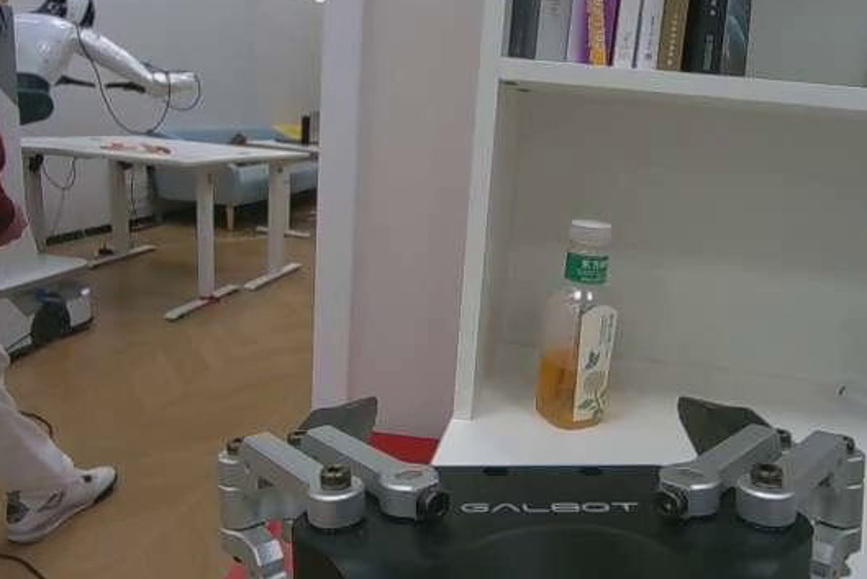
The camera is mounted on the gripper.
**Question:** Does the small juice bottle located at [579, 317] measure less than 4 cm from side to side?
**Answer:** no

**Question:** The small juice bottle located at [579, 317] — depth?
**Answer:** Somewhere near 24.1 in.

